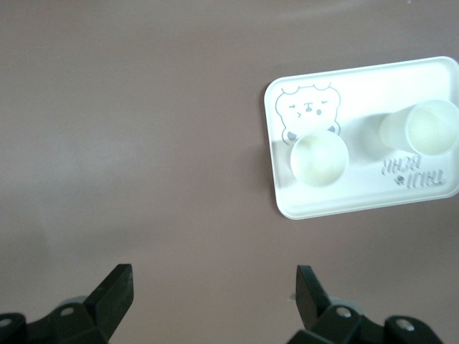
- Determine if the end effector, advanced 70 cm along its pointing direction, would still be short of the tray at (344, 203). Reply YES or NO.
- NO.
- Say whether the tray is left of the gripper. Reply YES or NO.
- NO.
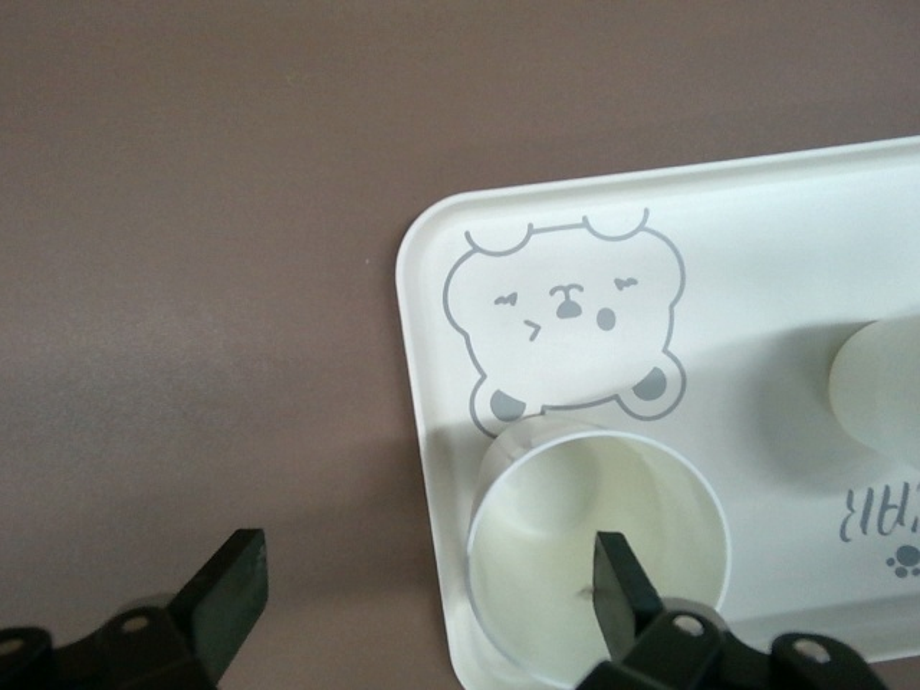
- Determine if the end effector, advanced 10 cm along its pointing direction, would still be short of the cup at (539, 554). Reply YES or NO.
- NO.
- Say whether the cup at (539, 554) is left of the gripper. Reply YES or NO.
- NO.
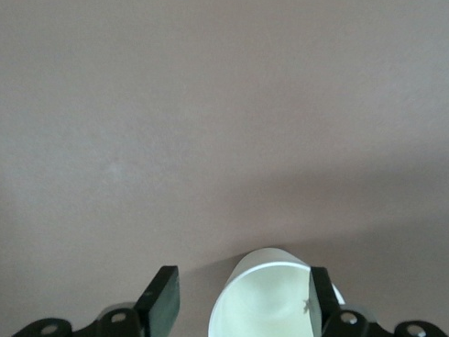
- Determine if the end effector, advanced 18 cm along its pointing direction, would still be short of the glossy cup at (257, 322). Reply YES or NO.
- NO.
